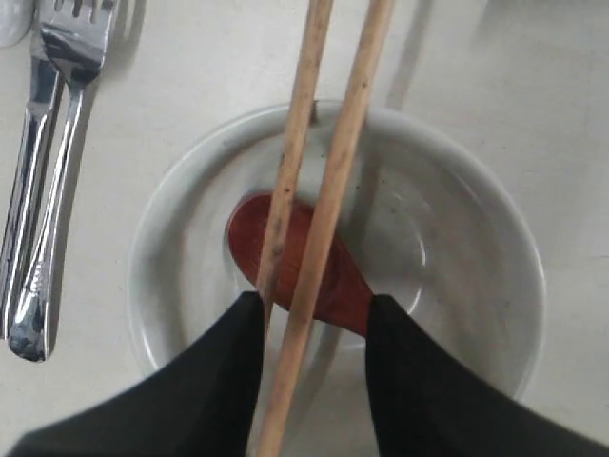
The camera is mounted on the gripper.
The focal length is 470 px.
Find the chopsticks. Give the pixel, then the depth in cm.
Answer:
(334, 180), 12.9 centimeters
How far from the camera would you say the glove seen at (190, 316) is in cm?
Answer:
I can't tell, because I don't see any glove.
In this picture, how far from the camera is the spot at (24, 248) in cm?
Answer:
about 21.5 centimeters
